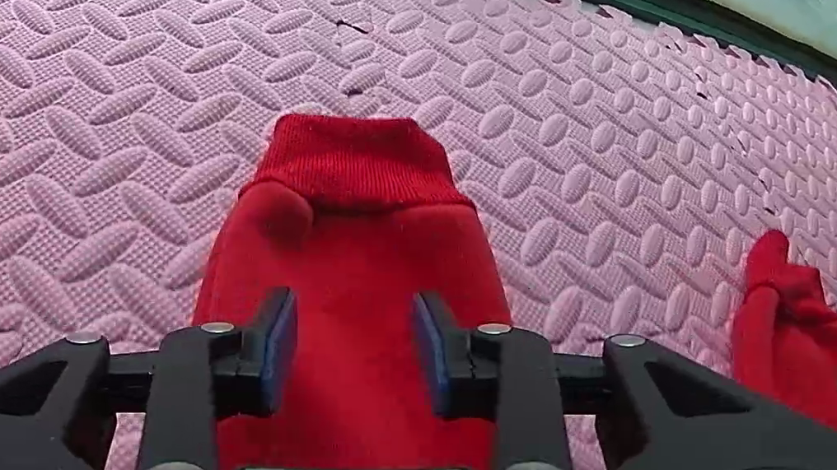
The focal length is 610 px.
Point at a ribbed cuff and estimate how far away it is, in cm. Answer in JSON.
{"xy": [349, 164], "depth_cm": 23.3}
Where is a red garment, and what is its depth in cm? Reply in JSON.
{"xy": [353, 216], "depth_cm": 22.3}
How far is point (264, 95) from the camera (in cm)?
28.0
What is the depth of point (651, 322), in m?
0.256
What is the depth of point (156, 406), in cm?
7.5
